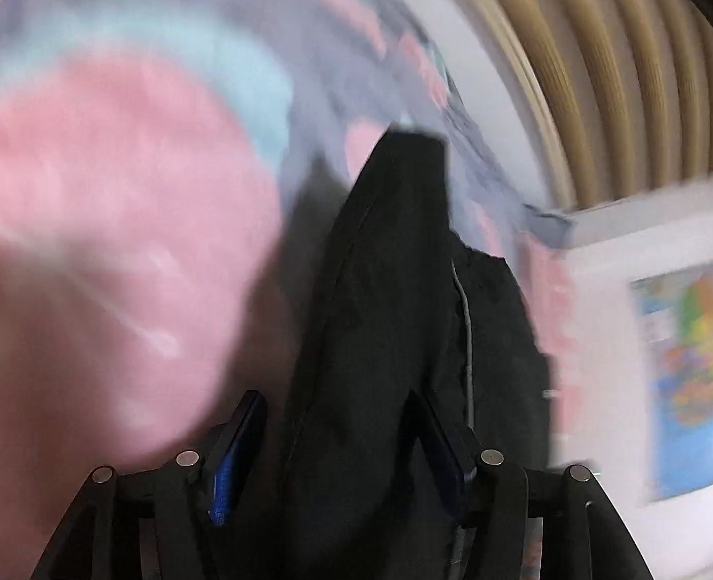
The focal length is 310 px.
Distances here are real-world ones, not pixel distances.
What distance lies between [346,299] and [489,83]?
1.002 meters

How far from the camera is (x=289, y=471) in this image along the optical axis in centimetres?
7.4

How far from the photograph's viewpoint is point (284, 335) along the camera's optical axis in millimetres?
143

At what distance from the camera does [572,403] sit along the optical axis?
766mm

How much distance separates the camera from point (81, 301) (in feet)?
0.239

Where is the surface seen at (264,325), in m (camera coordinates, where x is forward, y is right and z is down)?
(0.134, -0.041, 0.015)

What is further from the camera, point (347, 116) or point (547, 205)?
point (547, 205)

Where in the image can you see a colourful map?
(694, 373)

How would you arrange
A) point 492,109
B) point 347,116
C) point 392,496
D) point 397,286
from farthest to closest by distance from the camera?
point 492,109 → point 347,116 → point 397,286 → point 392,496

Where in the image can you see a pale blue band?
[249,85]

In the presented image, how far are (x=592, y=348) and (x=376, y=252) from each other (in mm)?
1280

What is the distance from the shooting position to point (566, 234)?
1018 millimetres

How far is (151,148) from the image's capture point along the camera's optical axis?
0.103 metres

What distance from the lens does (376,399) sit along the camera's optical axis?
90mm

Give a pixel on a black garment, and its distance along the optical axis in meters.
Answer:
[385, 323], 0.102 meters

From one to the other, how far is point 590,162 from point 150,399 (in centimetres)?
131.5

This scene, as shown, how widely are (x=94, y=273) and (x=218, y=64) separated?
0.146 meters

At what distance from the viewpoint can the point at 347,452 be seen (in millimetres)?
79

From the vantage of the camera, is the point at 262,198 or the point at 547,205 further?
the point at 547,205

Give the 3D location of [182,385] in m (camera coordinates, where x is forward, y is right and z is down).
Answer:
(0.095, -0.062, 0.033)
